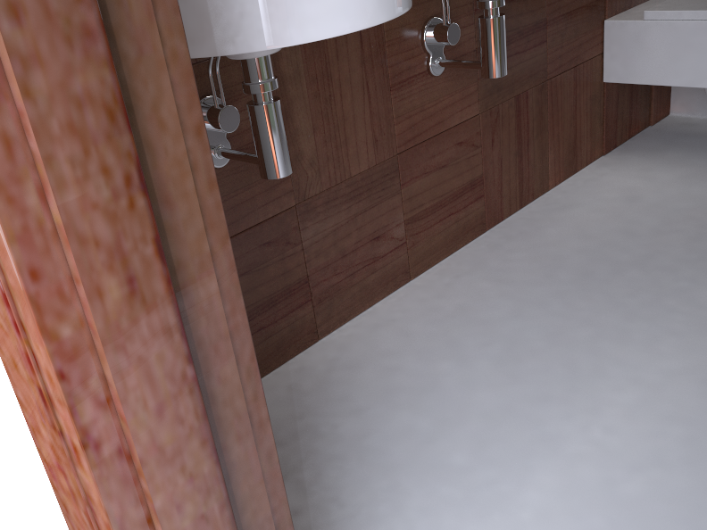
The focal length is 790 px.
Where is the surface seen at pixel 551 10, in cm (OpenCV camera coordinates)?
(51, -66, 210)

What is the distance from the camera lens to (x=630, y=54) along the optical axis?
90.4 inches

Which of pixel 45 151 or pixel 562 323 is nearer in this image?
pixel 45 151

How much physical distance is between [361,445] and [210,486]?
795 millimetres

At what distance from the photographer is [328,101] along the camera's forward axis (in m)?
1.58

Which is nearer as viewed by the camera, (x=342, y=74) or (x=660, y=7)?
(x=342, y=74)

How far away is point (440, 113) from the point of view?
185 centimetres

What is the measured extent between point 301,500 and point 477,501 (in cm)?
28

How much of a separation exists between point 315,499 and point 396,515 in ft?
0.46

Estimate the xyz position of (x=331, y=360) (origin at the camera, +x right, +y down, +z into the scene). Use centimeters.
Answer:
(-5, 20, 164)

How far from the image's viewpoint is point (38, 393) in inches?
20.5

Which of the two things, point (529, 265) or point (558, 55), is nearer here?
point (529, 265)

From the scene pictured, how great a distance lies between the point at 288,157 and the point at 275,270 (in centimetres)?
34

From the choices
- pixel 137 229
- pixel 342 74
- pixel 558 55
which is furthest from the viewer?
pixel 558 55

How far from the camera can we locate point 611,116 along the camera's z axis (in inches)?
97.3

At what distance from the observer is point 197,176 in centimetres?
57

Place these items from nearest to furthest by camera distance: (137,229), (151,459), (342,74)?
(137,229) < (151,459) < (342,74)

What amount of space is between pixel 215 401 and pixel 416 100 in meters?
1.27

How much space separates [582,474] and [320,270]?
680 mm

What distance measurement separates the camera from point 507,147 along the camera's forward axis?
2088mm

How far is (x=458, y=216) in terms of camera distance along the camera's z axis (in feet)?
6.54

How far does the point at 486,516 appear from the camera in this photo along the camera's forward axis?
1.19m

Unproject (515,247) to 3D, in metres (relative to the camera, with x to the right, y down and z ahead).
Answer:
(0.41, -0.04, 2.00)
